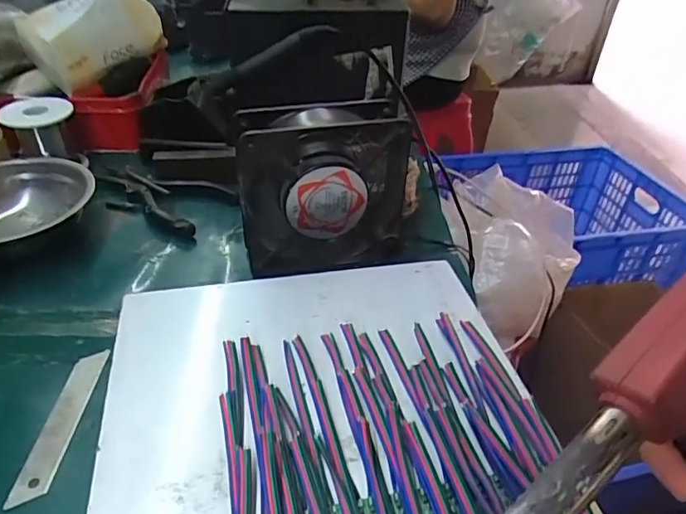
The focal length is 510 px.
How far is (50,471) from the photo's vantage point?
0.267 meters

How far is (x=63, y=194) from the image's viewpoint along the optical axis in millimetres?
444

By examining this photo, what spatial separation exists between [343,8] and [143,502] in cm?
48.2

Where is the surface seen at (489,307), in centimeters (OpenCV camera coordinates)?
(19.4, 6.6, 68.3)

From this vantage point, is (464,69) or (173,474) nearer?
(173,474)

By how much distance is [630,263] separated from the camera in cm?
113.5

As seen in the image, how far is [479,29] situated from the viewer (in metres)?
1.403

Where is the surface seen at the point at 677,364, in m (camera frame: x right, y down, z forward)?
(0.124, 0.040, 0.194)

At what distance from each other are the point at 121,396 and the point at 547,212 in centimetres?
73.6

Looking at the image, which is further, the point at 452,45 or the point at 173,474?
the point at 452,45

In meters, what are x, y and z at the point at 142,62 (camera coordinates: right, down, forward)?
(-0.233, -0.226, 0.588)

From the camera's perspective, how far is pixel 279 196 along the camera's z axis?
1.253ft

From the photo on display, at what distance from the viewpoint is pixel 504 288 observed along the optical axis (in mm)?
677

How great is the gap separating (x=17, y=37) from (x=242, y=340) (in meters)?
0.500

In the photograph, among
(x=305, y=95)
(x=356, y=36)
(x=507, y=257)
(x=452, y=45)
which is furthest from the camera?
(x=452, y=45)

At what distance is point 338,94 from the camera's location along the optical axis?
0.605 m

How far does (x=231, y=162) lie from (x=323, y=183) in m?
0.167

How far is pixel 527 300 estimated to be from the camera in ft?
2.291

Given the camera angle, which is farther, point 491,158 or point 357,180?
point 491,158

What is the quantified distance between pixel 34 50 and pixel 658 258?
123.2cm

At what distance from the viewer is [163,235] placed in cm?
42.6

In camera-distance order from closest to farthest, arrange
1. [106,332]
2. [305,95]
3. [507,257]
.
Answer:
1. [106,332]
2. [305,95]
3. [507,257]

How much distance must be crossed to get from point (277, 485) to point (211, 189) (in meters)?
0.310
